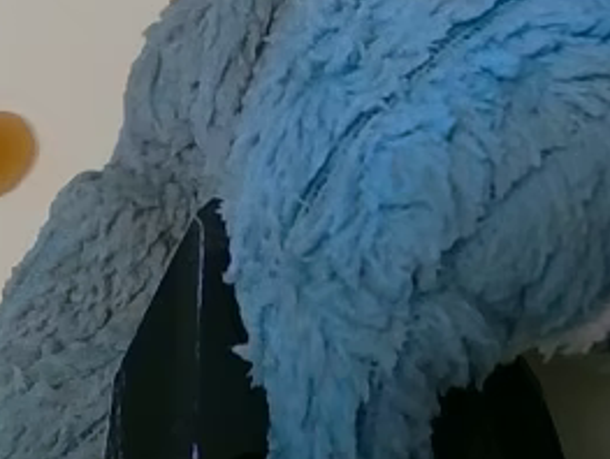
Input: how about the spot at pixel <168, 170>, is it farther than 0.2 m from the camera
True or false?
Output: false
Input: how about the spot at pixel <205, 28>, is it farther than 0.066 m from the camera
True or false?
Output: true
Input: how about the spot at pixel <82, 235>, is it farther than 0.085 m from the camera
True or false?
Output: true
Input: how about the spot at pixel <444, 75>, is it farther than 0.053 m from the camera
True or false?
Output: true
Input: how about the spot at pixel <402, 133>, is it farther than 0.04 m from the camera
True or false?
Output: true
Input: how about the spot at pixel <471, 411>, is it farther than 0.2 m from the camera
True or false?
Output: false
